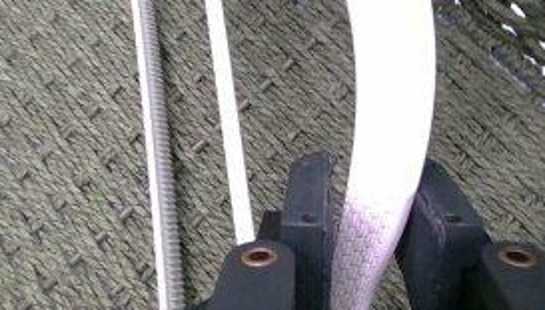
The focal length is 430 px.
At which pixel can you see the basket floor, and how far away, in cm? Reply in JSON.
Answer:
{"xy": [22, 125], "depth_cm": 20.1}

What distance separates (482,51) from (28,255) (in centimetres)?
19.9

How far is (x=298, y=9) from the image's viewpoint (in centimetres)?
18.6

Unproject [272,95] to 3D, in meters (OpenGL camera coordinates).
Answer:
(0.000, 0.024, -0.179)

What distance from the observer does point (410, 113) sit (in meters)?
0.077

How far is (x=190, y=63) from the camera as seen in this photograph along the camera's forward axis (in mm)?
191

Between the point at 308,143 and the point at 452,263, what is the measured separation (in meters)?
0.103

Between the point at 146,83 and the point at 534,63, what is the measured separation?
0.155m

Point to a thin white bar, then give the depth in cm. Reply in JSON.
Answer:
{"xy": [220, 95], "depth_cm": 18.4}

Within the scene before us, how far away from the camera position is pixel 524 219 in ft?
0.477

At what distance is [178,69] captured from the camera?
0.629 ft

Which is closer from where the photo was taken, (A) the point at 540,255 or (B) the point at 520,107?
(A) the point at 540,255

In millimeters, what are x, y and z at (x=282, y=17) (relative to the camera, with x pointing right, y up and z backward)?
(5, 59, -186)

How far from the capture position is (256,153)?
0.174m

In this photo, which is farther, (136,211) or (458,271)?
(136,211)

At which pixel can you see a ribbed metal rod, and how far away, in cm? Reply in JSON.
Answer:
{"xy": [156, 143], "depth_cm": 18.0}

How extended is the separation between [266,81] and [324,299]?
11.9cm

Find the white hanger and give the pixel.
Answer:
[388, 105]

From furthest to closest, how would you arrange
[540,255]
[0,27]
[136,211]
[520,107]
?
[0,27] → [136,211] → [520,107] → [540,255]

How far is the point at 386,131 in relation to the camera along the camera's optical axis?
0.079 meters

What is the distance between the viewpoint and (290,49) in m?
0.182
